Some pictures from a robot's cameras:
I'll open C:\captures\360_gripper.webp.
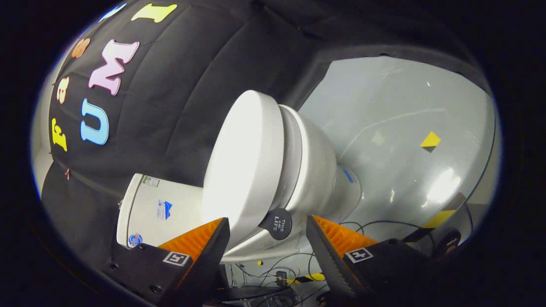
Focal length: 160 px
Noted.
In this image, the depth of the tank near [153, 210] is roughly 14.5 inches.
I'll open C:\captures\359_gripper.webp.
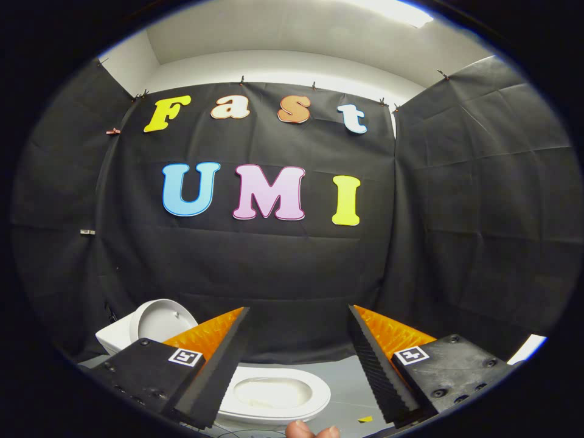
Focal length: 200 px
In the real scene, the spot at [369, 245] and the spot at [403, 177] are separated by 20.6 inches, point to point.
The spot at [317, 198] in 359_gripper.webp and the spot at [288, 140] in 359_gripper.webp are 16.4 inches apart.
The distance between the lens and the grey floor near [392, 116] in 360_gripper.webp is 18.0 inches.
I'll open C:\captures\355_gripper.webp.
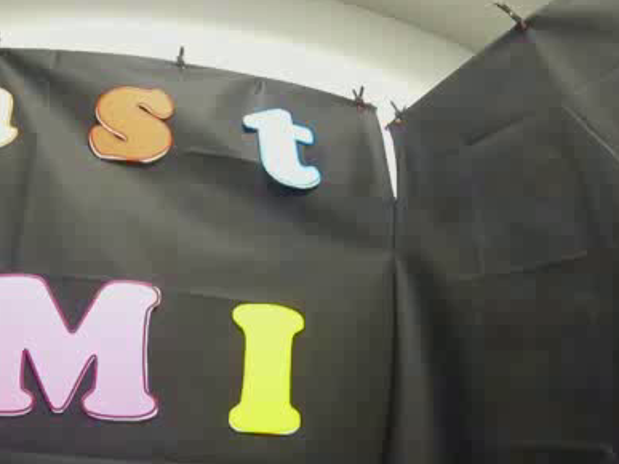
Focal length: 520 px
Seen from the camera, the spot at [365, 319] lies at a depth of 49.0 inches.
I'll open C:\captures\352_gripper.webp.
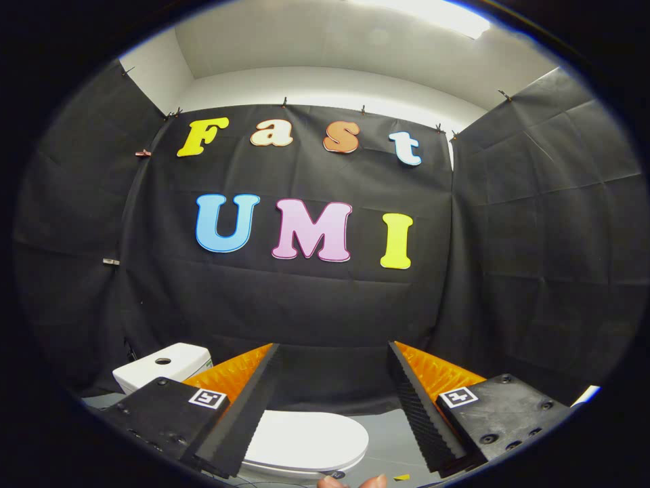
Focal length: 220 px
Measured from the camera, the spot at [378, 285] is 40.0 inches away.
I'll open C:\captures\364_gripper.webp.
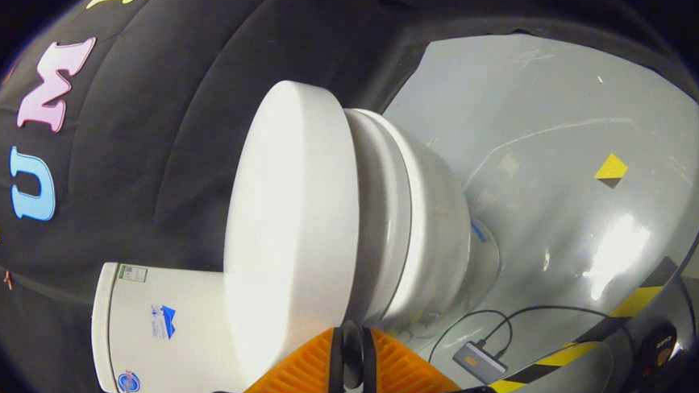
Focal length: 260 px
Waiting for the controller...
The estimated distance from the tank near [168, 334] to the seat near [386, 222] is 17.4 inches.
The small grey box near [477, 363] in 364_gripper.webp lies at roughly 13.2 inches from the camera.
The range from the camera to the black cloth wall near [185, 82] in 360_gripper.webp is 25.9 inches.
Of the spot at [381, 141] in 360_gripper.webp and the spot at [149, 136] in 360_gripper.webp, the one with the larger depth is the spot at [149, 136] in 360_gripper.webp.
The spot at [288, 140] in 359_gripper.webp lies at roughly 41.2 inches from the camera.
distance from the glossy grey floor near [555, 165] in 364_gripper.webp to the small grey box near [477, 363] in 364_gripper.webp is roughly 17.8 inches
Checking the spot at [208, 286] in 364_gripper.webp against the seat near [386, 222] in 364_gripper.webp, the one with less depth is the seat near [386, 222] in 364_gripper.webp.
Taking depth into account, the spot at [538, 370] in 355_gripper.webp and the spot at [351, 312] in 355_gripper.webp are 18.8 inches apart.
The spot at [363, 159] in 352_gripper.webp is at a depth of 44.3 inches.
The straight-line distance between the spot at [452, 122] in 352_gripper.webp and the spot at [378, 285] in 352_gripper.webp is 60.1 inches.
